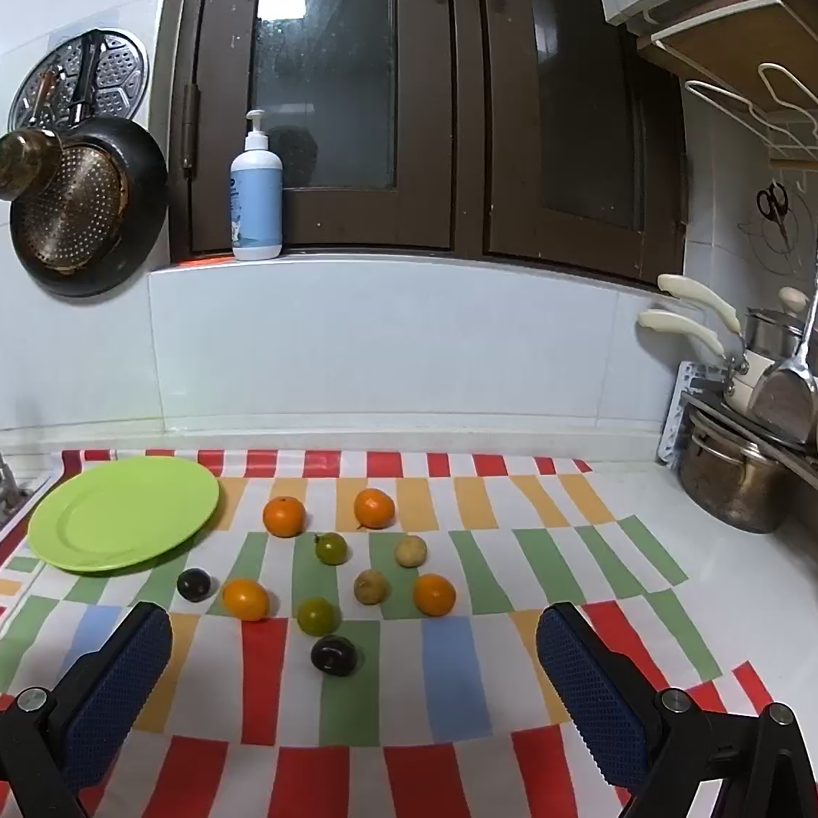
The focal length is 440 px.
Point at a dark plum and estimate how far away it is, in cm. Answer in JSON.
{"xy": [334, 655], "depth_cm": 26.8}
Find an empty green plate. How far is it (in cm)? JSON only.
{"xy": [126, 515], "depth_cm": 43.1}
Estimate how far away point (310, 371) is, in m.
0.512
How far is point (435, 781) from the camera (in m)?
0.204
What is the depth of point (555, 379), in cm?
53.0
